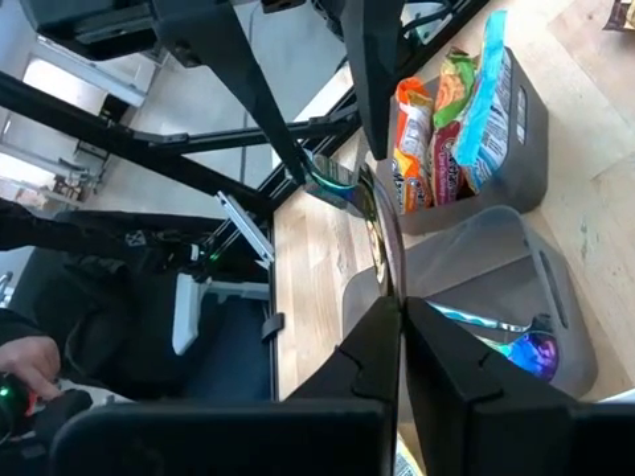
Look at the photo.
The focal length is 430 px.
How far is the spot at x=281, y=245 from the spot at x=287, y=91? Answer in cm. 266.8 cm
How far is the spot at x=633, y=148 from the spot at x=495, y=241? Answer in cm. 13.2 cm
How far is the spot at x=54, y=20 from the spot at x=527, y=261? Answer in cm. 36.0 cm
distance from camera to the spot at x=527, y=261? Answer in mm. 364 mm
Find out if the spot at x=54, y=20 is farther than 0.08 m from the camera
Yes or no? Yes
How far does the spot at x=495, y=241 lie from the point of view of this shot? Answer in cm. 37.4 cm
